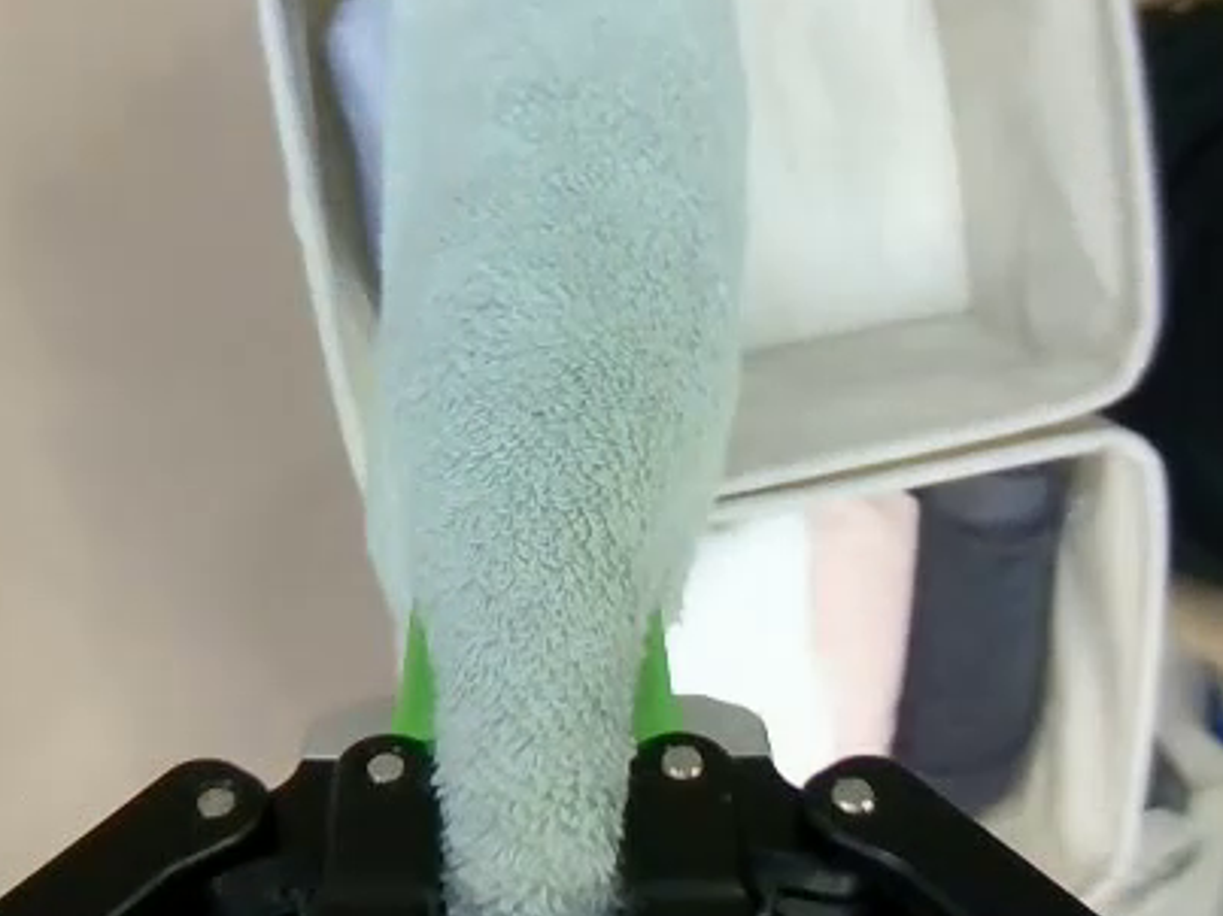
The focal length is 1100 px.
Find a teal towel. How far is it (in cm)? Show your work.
Position in the image: (562, 107)
Opposite edges: (381, 378), (733, 392)
Size in pixels = √((733 - 381)² + (392 - 378)²) = 352 px
Physical size ≈ 4.7 cm
Distance = focal length × physical size / size in pixels = 1100 × 4.7 / 352 = 14.7 cm
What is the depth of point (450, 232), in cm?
14.4
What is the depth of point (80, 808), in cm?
50.8
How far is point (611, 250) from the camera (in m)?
0.140
